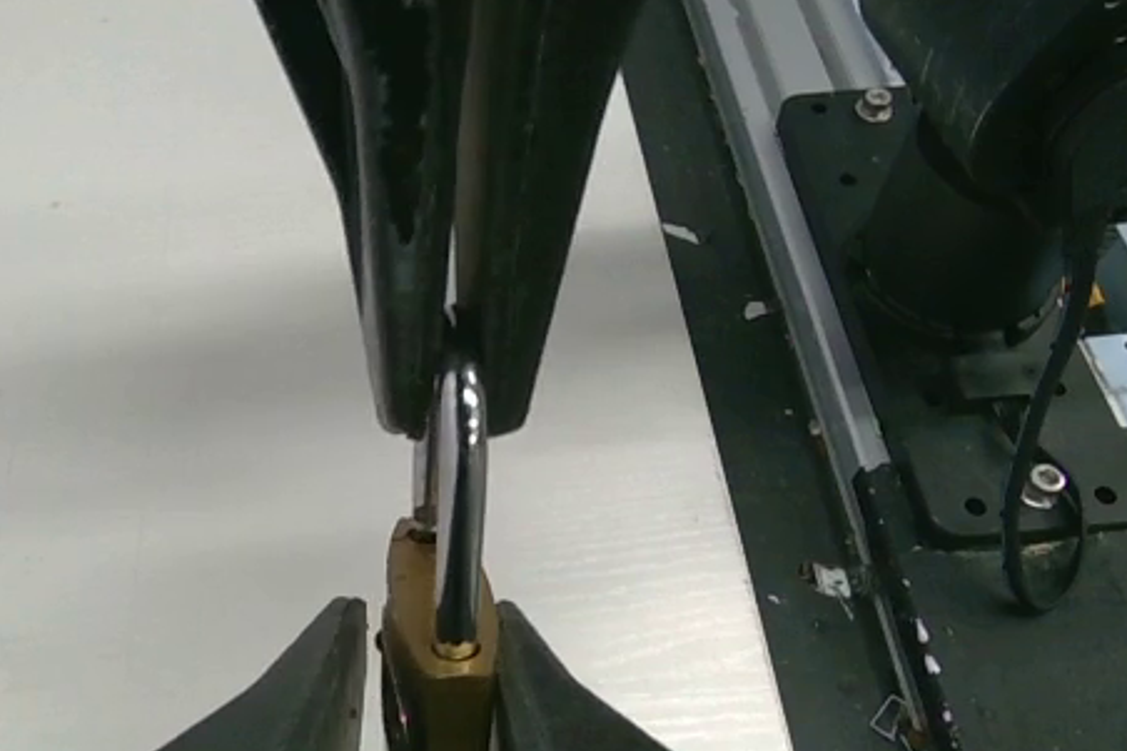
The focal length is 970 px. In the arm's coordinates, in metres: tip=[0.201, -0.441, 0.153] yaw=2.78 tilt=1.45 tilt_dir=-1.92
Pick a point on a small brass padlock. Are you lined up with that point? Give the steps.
Small brass padlock: at (442, 709)
Spot straight below the gripper: (418, 618)
Error right in the image ≈ 0.006 m
Error up in the image ≈ -0.027 m
Image right, in the arm's axes = (cos(yaw), sin(yaw)) = (cos(2.78), sin(2.78)) = (-0.935, 0.354)
Image up, in the arm's axes = (-sin(yaw), cos(yaw)) = (-0.354, -0.935)
Move = error right × image right + error up × image up = 0.006 × (-0.935, 0.354) + (-0.027) × (-0.354, -0.935) = (0.004, 0.027) m
Goal = tip + move = (0.201, -0.441) + (0.004, 0.027) = (0.205, -0.414) m
Distance to move = √(0.004² + 0.027²) = 0.027 m
Lined up (within 0.02 m)? 0.027 ≥ 0.02, so no
